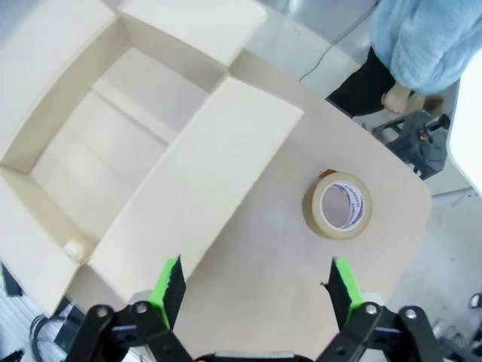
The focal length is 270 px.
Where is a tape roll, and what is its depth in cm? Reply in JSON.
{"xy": [337, 203], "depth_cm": 46.5}
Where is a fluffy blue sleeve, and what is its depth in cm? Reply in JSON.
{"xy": [439, 22], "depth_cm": 39.0}
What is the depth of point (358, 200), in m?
0.436
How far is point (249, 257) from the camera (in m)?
0.439
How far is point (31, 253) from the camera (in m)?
0.308
